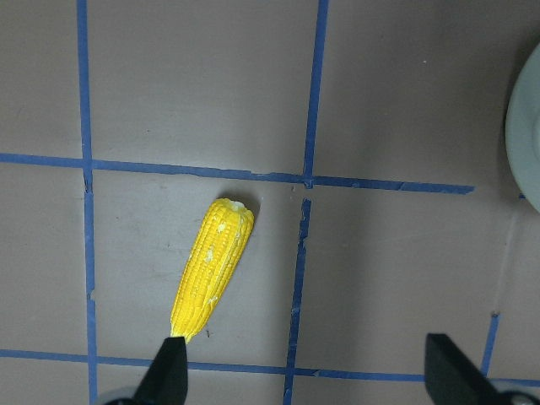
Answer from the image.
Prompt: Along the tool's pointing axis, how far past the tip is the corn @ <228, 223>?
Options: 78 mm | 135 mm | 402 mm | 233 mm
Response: 233 mm

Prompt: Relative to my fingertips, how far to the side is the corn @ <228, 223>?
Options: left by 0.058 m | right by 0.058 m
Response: left by 0.058 m

